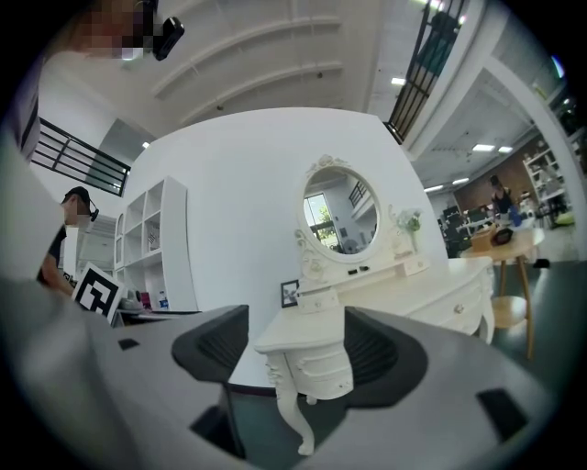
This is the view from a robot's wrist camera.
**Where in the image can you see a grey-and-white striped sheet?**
I can't answer that: there isn't a grey-and-white striped sheet in the photo.

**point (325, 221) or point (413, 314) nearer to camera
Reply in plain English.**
Between point (325, 221) and point (413, 314), the one closer to the camera is point (413, 314).

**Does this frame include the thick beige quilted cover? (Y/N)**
N

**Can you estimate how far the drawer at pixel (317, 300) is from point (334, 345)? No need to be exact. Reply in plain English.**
The drawer at pixel (317, 300) lies at a distance from point (334, 345) of about 9 inches.

